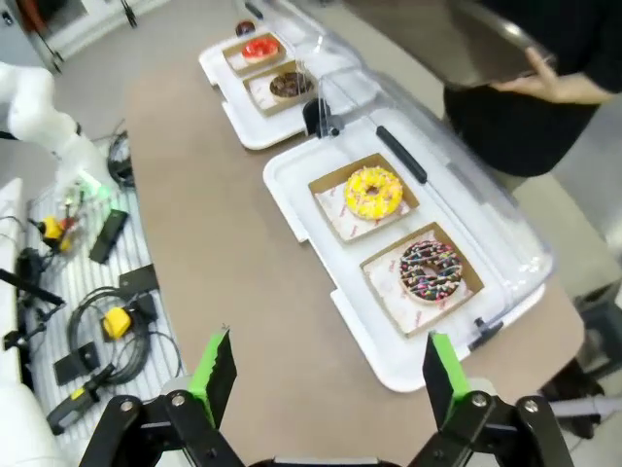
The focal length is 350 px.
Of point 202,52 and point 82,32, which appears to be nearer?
point 202,52

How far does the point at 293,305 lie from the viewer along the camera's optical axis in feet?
1.744

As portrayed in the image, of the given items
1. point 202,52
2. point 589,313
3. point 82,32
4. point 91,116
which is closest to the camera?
point 202,52

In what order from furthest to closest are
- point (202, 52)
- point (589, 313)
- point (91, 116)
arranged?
point (91, 116)
point (589, 313)
point (202, 52)

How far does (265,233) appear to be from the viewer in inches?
23.43

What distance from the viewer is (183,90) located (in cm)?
82.0

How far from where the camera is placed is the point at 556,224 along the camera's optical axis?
4.738 feet

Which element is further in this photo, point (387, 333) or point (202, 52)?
point (202, 52)

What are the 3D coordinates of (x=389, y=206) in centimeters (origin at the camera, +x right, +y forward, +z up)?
(12.3, 54.7, 5.4)

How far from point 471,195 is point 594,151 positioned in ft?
6.568

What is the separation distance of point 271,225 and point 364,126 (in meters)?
0.263

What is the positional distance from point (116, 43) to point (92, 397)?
3526 millimetres

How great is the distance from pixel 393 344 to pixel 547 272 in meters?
0.233

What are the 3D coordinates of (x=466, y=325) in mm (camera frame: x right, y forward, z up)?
(220, 456, -119)

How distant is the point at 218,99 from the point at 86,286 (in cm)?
57.4

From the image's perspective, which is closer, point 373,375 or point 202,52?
point 373,375

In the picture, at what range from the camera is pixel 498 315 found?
1.135 ft

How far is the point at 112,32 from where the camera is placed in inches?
116.44

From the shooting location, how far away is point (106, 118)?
84.99 inches

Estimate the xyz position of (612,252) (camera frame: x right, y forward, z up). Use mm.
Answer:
(1555, 1338, -60)

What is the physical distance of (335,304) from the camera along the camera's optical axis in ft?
1.630

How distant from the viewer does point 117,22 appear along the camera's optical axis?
9.866 feet

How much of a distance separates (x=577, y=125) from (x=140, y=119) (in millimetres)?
978
